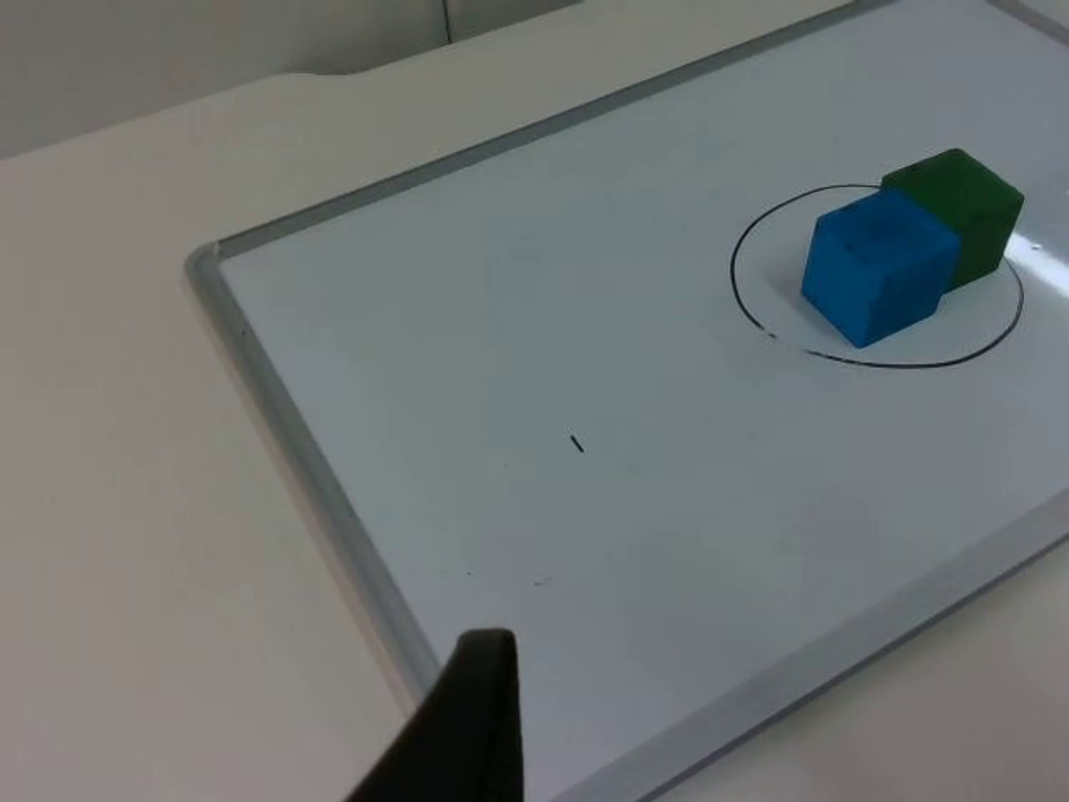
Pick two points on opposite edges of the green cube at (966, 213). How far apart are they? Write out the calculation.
True size ≈ 6.5 cm
Endpoints: (931, 157), (998, 263)
Size in the image = √((998 - 931)² + (263 - 157)²) = 125 px
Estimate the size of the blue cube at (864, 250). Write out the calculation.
True size ≈ 7.5 cm
Endpoints: (827, 214), (931, 315)
Size in the image = √((931 - 827)² + (315 - 214)²) = 145 px
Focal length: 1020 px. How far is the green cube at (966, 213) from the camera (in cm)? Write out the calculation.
Distance = focal length · true size / size in the image = 1020 · 6.5 / 125 = 53.0 cm
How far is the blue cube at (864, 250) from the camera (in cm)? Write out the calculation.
Distance = focal length · true size / size in the image = 1020 · 7.5 / 145 = 52.8 cm
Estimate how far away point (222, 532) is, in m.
0.466
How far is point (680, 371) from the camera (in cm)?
51.3
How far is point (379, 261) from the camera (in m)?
0.583
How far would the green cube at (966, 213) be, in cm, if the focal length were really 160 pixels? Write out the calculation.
Distance = focal length · true size / size in the image = 160 · 6.5 / 125 = 8.3 cm
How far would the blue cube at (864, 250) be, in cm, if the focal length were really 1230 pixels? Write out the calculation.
Distance = focal length · true size / size in the image = 1230 · 7.5 / 145 = 63.6 cm
